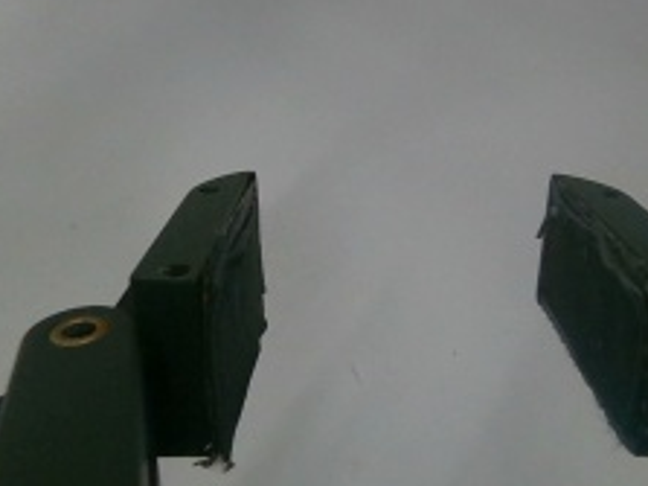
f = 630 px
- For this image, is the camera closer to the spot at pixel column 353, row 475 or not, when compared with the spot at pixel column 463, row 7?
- yes
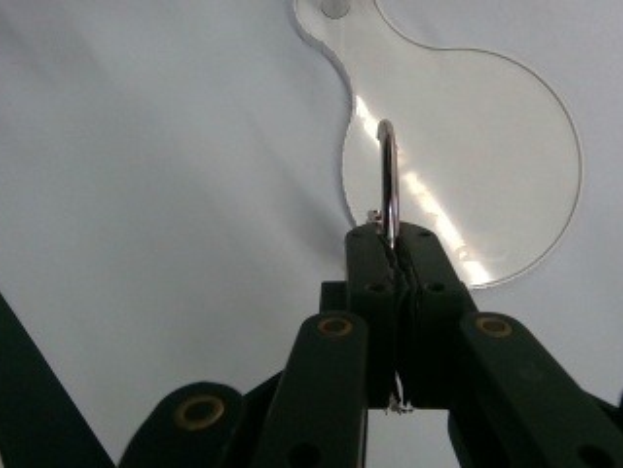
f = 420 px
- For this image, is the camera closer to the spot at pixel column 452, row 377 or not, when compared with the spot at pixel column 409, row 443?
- yes
